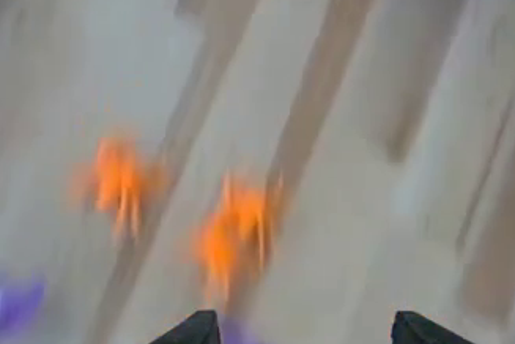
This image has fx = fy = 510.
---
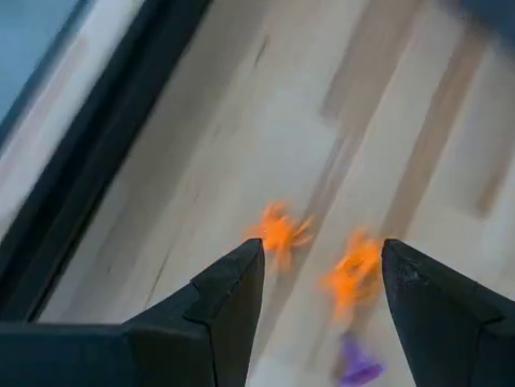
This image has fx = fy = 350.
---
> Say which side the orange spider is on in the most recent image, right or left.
right
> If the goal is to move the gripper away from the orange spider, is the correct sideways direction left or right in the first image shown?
right
